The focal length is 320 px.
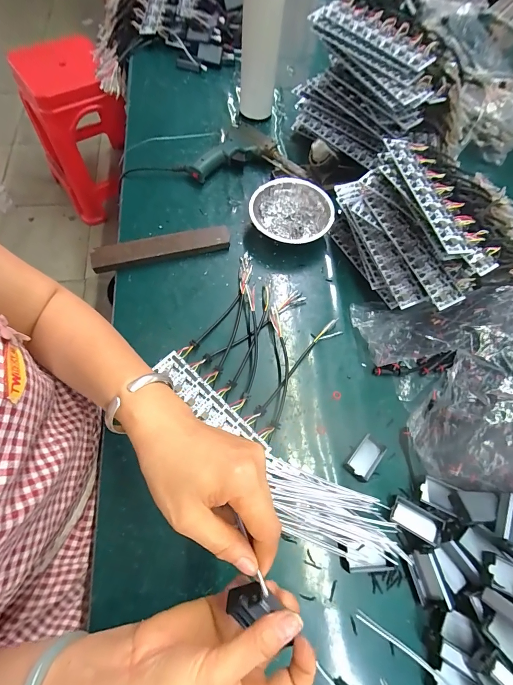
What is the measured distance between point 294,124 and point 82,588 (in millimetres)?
778

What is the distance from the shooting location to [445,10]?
591mm

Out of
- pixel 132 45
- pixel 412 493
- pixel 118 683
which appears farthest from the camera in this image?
pixel 132 45

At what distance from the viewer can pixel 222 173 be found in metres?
0.548

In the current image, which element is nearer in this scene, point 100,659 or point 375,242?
point 100,659

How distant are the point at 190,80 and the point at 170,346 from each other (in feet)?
1.922

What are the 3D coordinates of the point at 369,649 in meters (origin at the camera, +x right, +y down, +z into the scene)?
(0.113, 0.308, 0.320)

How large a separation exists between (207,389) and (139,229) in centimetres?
27.8

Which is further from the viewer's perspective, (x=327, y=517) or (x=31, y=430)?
(x=327, y=517)

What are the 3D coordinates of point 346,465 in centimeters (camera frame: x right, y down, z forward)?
(10.8, 14.8, 38.3)

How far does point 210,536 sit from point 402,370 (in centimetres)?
33.6

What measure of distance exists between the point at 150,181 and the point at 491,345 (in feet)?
1.813

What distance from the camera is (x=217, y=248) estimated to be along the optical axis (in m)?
0.483

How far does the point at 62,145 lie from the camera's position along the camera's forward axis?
1.070 m

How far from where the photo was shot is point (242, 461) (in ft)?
0.671

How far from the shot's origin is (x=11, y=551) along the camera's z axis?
0.246 m

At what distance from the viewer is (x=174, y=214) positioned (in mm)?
516

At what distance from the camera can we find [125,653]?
215 mm

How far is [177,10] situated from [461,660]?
1.084 meters

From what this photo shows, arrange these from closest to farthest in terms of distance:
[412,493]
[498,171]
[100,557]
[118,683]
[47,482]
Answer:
[118,683] → [47,482] → [100,557] → [412,493] → [498,171]

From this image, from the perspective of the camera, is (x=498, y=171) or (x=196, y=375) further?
(x=498, y=171)

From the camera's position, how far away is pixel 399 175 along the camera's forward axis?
1.280 feet

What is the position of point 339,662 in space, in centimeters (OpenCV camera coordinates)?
(8.2, 31.7, 31.6)
